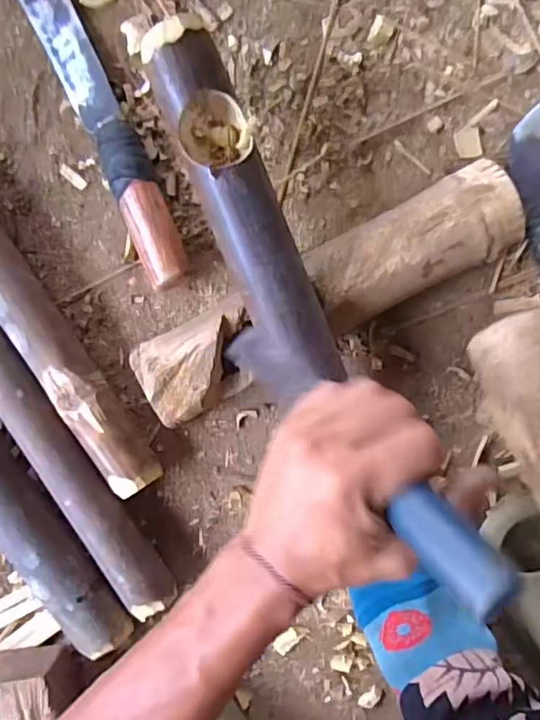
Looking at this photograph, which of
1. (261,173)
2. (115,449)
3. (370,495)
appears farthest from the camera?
(115,449)

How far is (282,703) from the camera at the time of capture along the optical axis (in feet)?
1.632

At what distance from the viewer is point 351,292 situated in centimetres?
44.6

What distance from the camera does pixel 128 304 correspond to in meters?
0.504

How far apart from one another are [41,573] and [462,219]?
1.425 feet

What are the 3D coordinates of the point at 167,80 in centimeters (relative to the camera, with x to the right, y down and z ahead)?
(-6.8, -18.1, 40.0)

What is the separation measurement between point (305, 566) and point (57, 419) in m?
0.291

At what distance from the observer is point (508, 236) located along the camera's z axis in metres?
0.449

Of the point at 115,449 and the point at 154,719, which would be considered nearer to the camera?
the point at 154,719

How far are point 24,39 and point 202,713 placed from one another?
529 millimetres

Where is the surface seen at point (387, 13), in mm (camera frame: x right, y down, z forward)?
(92, -269, 489)

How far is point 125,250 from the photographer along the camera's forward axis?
19.78 inches

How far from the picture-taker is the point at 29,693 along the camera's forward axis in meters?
0.446

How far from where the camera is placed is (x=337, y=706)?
495mm

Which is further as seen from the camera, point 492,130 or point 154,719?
point 492,130

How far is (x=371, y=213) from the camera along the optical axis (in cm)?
49.3

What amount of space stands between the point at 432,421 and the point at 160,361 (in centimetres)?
23.5

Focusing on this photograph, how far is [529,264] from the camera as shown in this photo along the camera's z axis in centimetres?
48.4

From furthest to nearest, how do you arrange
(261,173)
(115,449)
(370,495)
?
(115,449)
(261,173)
(370,495)

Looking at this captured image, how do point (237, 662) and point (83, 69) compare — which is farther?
point (83, 69)

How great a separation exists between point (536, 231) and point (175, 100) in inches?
11.40

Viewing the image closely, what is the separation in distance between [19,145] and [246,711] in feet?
1.772

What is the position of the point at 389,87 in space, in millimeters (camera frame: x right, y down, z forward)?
(95, -214, 489)
